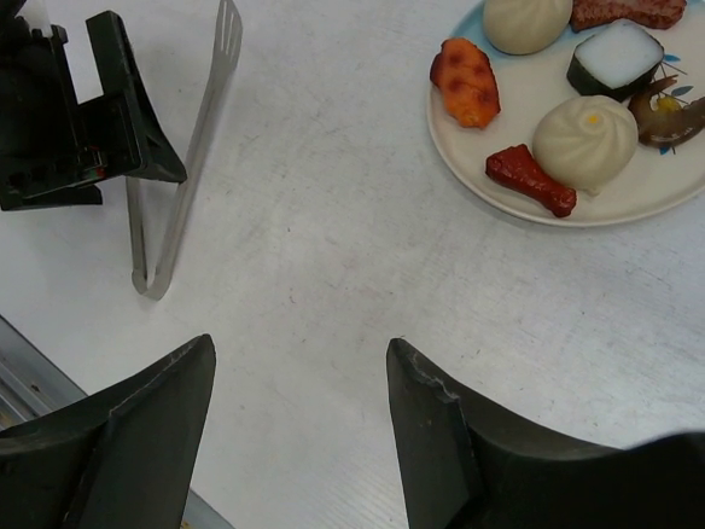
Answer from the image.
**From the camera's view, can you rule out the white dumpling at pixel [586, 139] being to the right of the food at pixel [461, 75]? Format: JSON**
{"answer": "no"}

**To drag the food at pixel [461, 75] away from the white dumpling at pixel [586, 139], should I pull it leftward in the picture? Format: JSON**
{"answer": "yes"}

